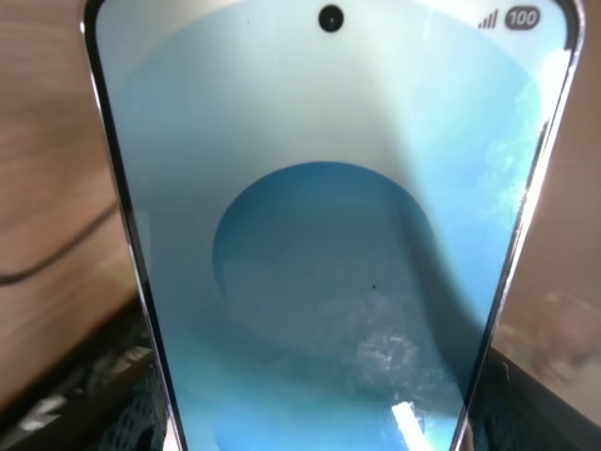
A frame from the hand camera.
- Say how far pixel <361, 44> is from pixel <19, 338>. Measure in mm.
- 329 mm
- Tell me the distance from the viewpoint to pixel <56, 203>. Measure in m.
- 0.236 m
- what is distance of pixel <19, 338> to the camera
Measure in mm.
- 292 mm
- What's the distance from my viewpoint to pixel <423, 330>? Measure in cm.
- 8.1 cm
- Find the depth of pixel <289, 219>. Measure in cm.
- 7.3 cm
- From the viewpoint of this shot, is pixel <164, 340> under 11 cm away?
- Yes
